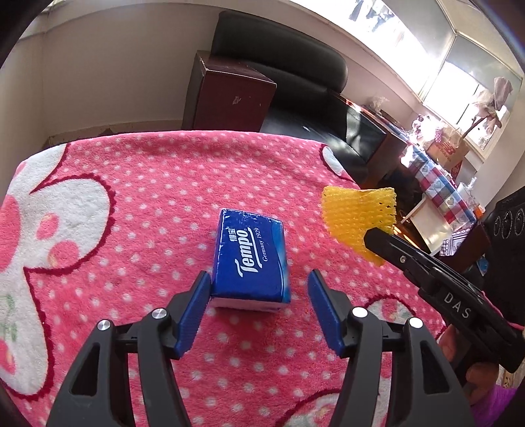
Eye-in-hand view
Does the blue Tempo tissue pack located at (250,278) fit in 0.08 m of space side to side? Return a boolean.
true
